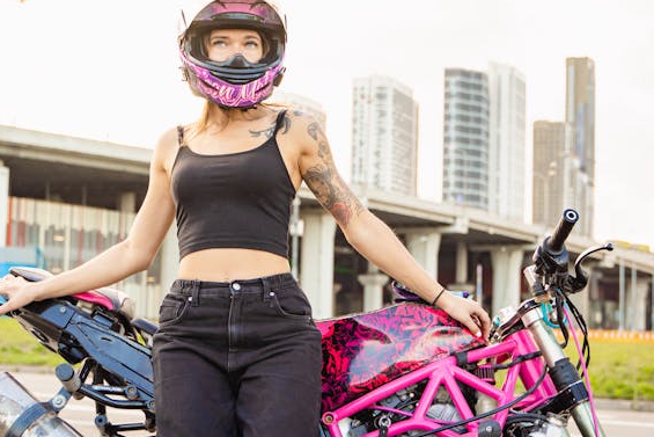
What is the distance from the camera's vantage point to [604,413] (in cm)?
1126

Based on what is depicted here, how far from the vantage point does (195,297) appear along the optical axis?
2.87 metres

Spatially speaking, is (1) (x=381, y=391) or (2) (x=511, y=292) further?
(2) (x=511, y=292)

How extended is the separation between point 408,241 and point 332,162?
6688 cm

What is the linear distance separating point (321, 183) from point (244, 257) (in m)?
0.43

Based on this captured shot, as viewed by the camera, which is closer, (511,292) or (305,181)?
(305,181)

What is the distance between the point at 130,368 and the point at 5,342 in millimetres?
16671

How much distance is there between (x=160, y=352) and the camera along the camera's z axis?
9.52 feet

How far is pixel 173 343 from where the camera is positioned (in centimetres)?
287

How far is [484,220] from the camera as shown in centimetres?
6780

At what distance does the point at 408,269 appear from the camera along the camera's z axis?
10.1 ft

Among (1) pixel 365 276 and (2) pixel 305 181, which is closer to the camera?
(2) pixel 305 181

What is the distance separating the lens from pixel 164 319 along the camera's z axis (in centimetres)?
294

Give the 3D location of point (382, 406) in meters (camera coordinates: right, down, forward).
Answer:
(0.18, 0.60, 2.91)

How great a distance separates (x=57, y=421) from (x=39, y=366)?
40.8 ft

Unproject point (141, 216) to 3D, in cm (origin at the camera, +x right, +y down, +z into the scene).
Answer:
(-69, -1, 332)

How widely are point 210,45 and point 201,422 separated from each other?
125 centimetres

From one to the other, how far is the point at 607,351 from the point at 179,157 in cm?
2117

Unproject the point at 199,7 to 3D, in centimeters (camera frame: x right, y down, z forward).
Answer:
(-43, -71, 301)

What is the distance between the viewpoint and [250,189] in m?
2.88

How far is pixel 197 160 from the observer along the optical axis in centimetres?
296
